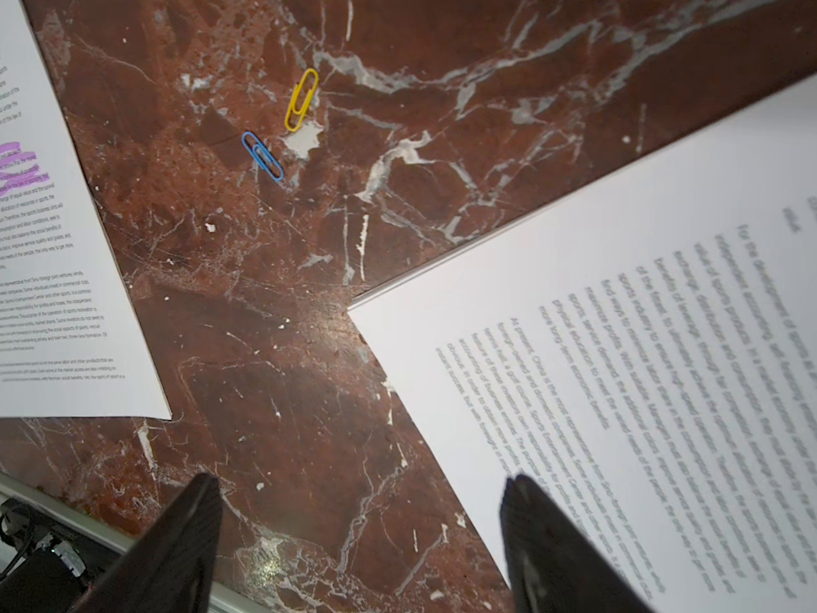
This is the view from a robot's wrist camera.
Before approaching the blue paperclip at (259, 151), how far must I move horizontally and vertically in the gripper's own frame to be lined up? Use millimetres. left by 51 millimetres / up by 31 millimetres
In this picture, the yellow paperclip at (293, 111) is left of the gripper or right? left
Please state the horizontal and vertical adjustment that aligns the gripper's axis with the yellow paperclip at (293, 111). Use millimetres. left by 32 millimetres / up by 50 millimetres
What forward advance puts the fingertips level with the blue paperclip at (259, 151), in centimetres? ~15.0 centimetres
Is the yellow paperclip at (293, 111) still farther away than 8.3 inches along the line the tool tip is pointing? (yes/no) no
